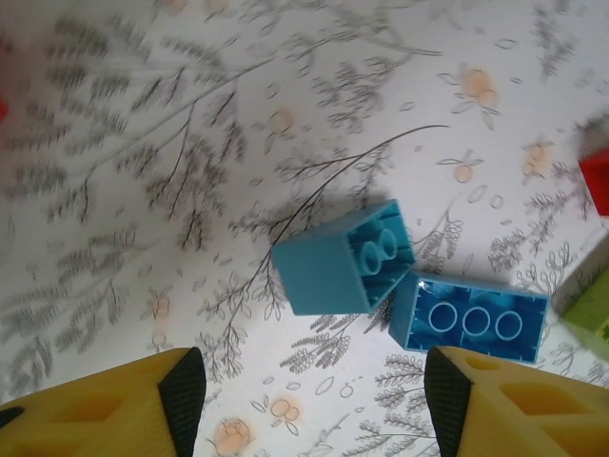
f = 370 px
Query: Along the approach direction, how far must the gripper still advance to reach the darker blue brick located at column 467, row 318?
Result: 6.1 cm
Query: Suppose you drive the end effector forward by 5.7 cm. Would you still come up short of the light-blue brick located at column 344, row 259?
Result: no
Query: Does the extended centerline of the gripper come within 3 cm of the darker blue brick located at column 467, row 318?
Result: no
Query: In the wrist camera, up or down from the end effector centerline, how far is the light-blue brick located at column 344, row 259?
Result: 0.5 cm up
Query: Tell me whether the light-blue brick located at column 344, row 259 sits left of the fingers.
Result: no
